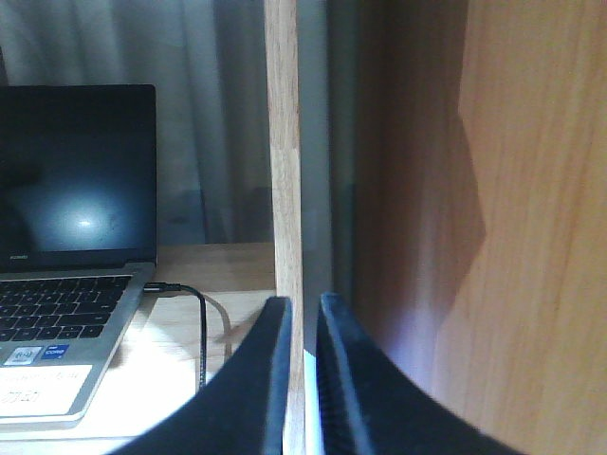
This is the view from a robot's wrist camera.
[request] Locate an upright wooden post and estimate the distance from the camera (centimetres). Format: JSON
[reply] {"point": [282, 142], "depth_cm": 26}
[request] What's the range from the camera to the spot at (130, 14), in centimetres? Round it. Format: JSON
[reply] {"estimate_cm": 61}
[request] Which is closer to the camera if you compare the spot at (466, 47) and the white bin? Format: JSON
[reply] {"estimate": null}
[request] What depth would a depth sensor at the camera report for the spot at (529, 340), in centimetres? Round it. Format: JSON
[reply] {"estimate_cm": 33}
